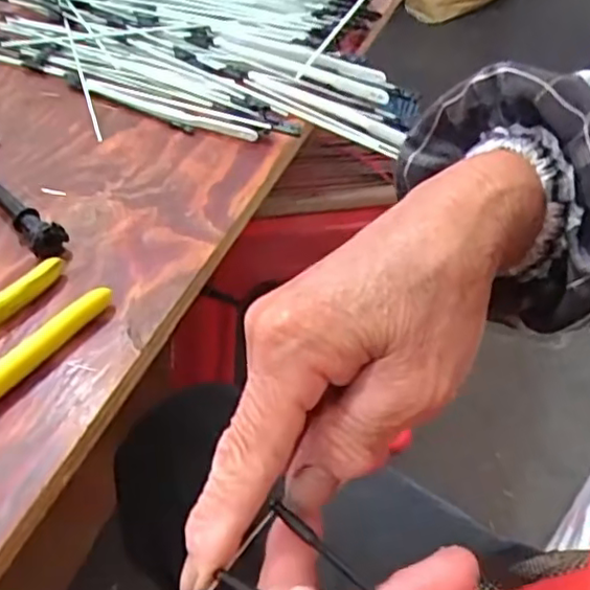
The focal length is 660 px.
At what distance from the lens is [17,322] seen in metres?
0.342

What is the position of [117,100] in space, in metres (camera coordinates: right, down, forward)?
(-0.130, -0.143, 0.479)

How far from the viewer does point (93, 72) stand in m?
0.493

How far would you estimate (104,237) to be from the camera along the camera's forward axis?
39.1 centimetres

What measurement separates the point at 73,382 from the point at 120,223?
114 millimetres

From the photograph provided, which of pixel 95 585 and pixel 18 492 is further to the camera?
pixel 95 585

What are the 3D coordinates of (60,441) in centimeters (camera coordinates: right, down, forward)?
(-10.6, 6.6, 30.4)

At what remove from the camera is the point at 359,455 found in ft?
0.729

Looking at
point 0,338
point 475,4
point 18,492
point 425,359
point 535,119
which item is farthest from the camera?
point 475,4

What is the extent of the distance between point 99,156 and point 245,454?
294mm

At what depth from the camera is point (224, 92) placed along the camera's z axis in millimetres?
465

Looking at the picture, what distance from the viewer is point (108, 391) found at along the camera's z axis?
0.323 meters

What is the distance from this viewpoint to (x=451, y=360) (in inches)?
8.39

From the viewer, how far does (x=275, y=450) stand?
0.683 feet

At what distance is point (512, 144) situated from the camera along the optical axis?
24.8 centimetres

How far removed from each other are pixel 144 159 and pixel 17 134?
9.4 centimetres

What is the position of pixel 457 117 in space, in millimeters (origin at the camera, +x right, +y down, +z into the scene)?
(68, -74, 272)

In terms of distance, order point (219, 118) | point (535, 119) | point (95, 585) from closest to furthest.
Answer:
point (535, 119)
point (219, 118)
point (95, 585)

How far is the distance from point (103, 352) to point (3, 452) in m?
0.065

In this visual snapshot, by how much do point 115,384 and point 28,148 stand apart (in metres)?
0.205

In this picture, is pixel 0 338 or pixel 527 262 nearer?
pixel 527 262

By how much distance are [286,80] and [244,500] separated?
0.364 meters

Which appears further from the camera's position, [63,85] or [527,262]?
[63,85]
